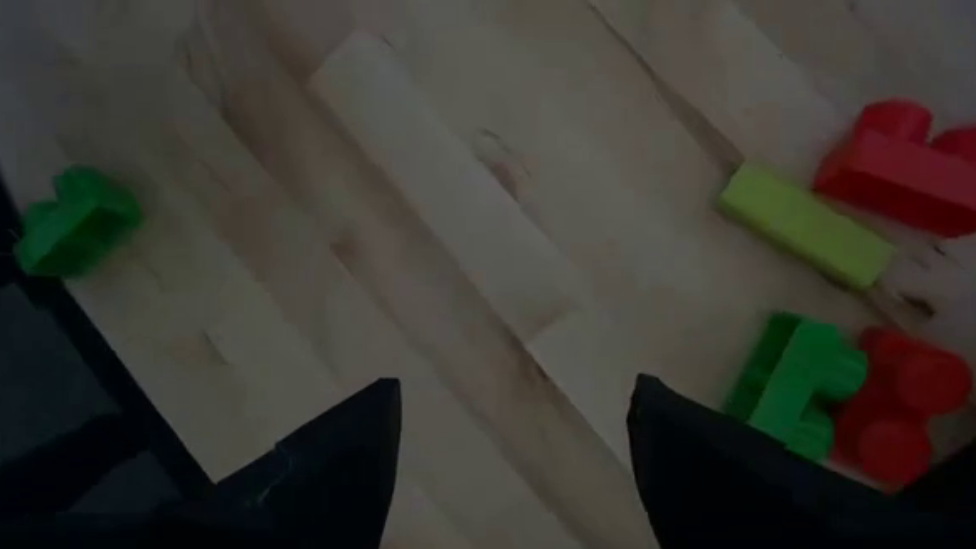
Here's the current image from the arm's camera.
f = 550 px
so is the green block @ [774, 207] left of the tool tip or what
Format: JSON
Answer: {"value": false}
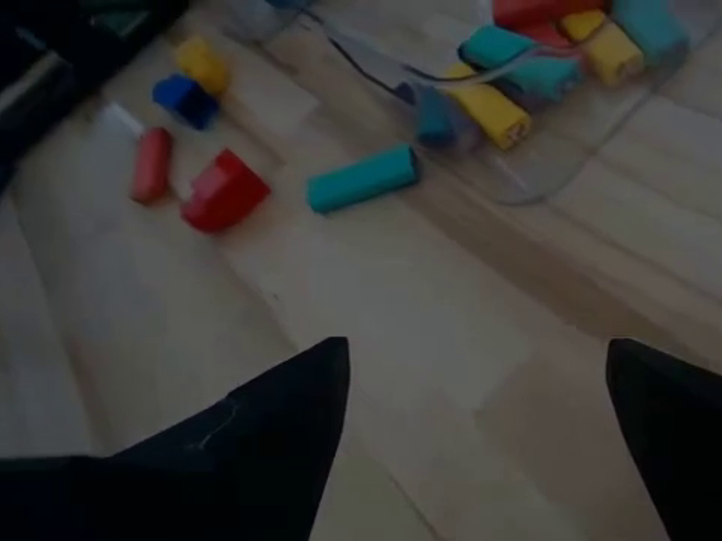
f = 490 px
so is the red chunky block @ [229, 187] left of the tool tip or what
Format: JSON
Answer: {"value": true}
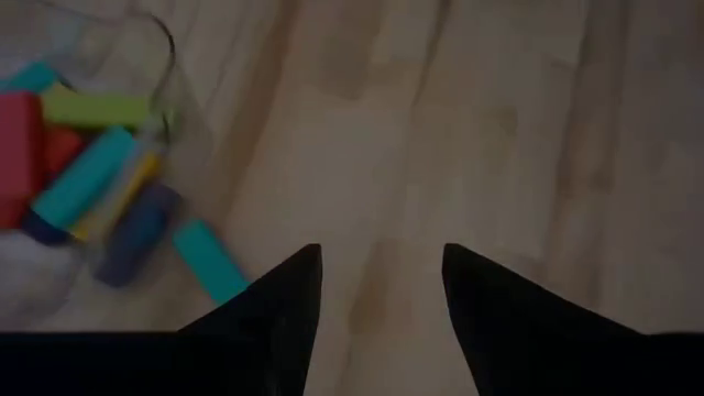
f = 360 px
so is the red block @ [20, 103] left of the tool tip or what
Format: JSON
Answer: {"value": true}
